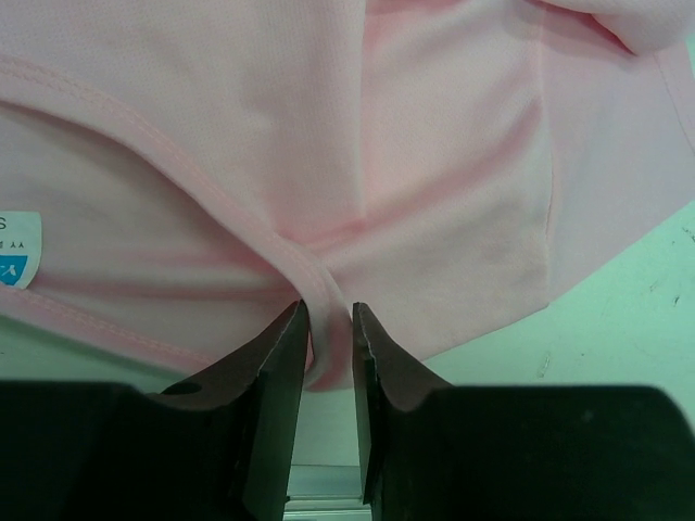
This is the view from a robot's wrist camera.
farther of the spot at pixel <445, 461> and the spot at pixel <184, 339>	spot at pixel <184, 339>
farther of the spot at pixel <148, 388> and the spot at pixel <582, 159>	spot at pixel <582, 159>
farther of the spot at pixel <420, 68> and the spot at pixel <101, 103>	spot at pixel <420, 68>
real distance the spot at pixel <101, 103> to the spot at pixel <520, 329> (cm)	19.7
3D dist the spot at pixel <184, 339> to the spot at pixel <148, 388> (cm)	2.2
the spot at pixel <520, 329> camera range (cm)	20.7
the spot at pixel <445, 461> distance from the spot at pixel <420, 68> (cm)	16.3
